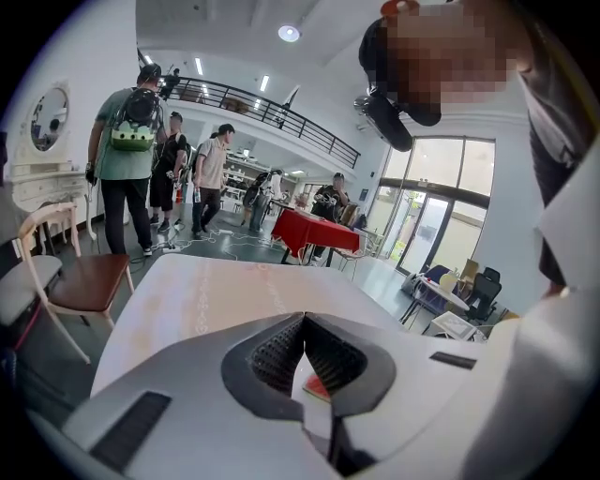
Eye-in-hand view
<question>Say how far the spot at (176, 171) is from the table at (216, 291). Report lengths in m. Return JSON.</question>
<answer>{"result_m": 2.21}</answer>
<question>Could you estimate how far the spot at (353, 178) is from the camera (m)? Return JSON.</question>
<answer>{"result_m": 5.22}</answer>
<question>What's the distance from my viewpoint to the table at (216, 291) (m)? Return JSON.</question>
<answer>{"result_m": 0.27}</answer>
